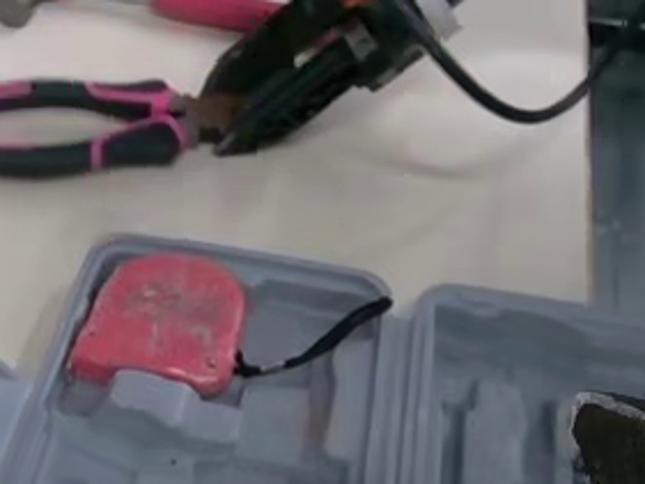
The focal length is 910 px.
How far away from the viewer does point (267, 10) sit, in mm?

485 mm.

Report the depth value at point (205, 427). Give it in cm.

30.6 cm.

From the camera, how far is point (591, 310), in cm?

35.3 cm.

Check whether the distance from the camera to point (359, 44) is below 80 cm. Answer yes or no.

Yes.

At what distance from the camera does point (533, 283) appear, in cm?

38.6 cm.

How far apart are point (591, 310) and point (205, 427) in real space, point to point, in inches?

6.0 in.

